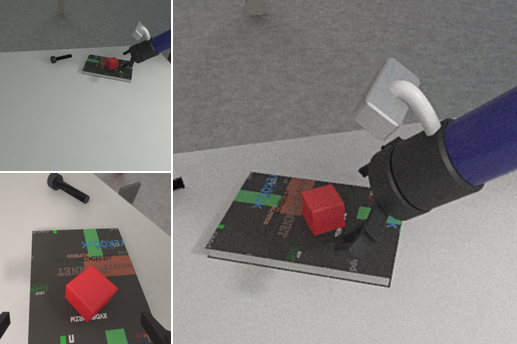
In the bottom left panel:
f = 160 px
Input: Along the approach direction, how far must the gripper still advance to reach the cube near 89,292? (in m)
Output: about 0.026 m
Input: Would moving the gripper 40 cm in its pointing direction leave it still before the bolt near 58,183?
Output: no
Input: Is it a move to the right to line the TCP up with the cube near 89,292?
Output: yes
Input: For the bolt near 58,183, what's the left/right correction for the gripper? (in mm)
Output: 32 mm to the left
